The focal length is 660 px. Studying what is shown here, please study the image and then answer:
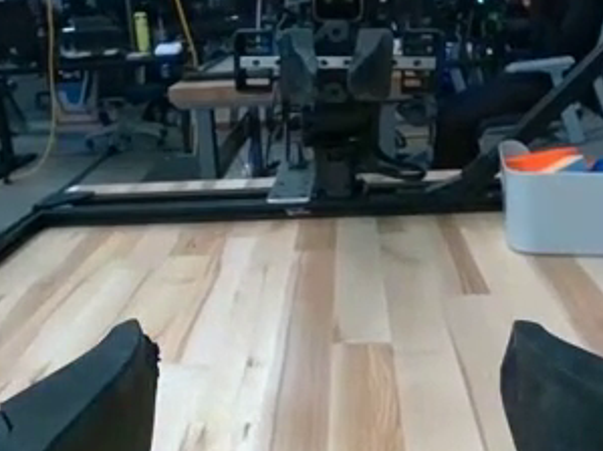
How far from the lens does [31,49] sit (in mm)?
4213

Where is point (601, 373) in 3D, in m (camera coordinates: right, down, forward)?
(0.039, 0.019, 0.086)

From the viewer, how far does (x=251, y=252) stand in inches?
26.77

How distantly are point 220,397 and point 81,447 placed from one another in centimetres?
36.9

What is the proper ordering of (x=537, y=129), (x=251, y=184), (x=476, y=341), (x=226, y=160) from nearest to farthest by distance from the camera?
1. (x=476, y=341)
2. (x=537, y=129)
3. (x=251, y=184)
4. (x=226, y=160)

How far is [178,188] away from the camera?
920mm

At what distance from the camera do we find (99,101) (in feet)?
16.09

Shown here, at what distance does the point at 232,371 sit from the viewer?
1.507 ft

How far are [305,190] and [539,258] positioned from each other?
0.29 meters

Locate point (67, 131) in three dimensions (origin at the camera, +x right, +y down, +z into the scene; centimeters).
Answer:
(-186.6, -74.5, 512.0)

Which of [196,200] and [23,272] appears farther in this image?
[196,200]

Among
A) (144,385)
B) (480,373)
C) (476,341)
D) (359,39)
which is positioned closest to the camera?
(144,385)

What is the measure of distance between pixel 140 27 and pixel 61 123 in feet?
4.25

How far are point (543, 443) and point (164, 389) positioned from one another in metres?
0.38

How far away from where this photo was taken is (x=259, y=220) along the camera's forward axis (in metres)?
0.77

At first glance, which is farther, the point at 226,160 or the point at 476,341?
the point at 226,160

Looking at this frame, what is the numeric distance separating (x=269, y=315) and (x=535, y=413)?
1.483ft

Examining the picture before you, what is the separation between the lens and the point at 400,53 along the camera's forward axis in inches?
24.86

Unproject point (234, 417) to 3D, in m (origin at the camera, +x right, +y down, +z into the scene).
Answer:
(-0.042, 0.121, 0.406)

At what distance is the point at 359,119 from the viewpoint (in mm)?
733

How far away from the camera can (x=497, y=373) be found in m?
0.44

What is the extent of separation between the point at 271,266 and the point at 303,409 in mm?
242

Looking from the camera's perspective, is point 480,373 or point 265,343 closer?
point 480,373
